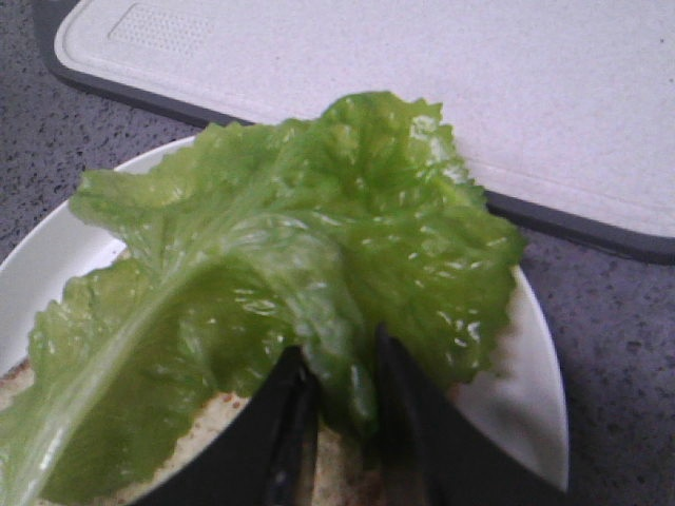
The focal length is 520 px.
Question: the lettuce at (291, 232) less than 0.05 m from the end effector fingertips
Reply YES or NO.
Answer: YES

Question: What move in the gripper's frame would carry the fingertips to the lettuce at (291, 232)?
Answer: 0.013 m to the left, then 0.031 m up, then 0.015 m forward

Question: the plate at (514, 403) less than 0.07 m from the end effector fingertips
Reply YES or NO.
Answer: YES

